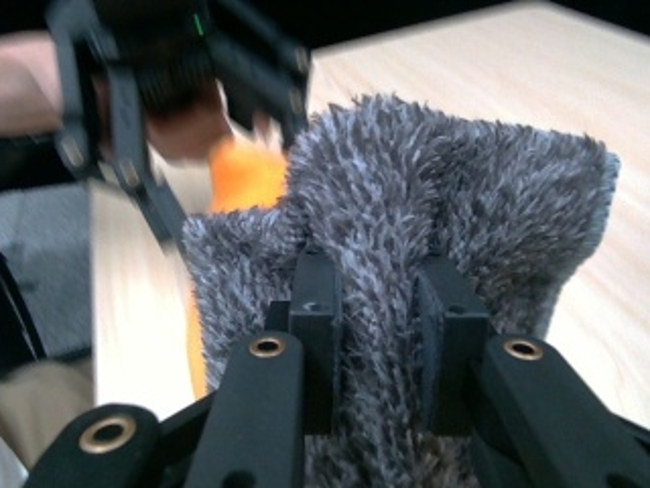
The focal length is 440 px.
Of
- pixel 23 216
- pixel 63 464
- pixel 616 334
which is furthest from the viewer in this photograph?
pixel 23 216

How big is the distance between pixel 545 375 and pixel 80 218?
5.362 feet

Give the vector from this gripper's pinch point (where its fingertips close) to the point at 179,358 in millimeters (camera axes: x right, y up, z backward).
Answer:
(-91, -56, -136)

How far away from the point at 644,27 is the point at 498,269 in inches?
67.81

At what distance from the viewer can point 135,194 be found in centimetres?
16.5

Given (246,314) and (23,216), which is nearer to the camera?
(246,314)

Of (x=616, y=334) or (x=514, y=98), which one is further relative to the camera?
(x=514, y=98)

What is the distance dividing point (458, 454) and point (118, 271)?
27.8 cm

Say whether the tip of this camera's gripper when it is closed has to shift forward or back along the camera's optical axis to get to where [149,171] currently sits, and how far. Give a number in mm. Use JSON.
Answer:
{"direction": "forward", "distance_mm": 55}

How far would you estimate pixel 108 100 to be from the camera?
18.3 cm

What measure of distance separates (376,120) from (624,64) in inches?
20.03

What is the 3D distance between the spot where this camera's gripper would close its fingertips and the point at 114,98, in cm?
13.0

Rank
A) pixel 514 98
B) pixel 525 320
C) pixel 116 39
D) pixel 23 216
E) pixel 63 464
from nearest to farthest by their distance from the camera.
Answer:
pixel 63 464
pixel 525 320
pixel 116 39
pixel 514 98
pixel 23 216

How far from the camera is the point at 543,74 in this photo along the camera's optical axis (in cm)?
45.7

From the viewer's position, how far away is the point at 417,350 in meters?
0.08

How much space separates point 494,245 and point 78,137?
0.509 feet

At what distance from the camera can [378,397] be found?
78mm

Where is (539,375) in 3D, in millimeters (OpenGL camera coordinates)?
(30, -18, -61)

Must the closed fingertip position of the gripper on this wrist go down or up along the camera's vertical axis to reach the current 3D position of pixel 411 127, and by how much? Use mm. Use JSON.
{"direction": "up", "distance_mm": 31}

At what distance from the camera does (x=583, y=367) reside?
8.83 inches

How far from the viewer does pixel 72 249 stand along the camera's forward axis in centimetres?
135.0

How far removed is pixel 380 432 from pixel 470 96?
42.1 centimetres

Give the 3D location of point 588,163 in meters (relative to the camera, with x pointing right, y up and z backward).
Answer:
(0.053, 0.016, -0.088)

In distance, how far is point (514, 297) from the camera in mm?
94

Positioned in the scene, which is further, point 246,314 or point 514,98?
point 514,98

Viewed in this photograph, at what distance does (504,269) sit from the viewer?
0.09 m

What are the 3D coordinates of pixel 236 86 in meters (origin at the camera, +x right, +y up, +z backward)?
(-0.039, 0.070, -0.195)
